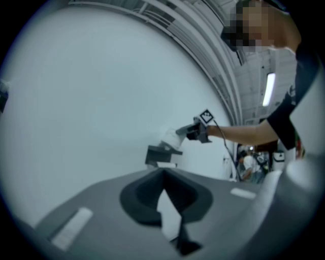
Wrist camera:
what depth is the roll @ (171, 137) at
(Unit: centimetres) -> Roughly 36.8 centimetres.
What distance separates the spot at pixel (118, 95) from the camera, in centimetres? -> Roughly 31.9 centimetres.
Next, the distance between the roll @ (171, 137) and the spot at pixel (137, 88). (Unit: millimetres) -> Roughly 326 millimetres.
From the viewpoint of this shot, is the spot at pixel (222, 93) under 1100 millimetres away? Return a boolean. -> False
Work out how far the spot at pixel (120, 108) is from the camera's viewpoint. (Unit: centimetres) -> Roughly 32.0 centimetres.
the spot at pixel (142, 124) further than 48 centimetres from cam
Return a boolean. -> False
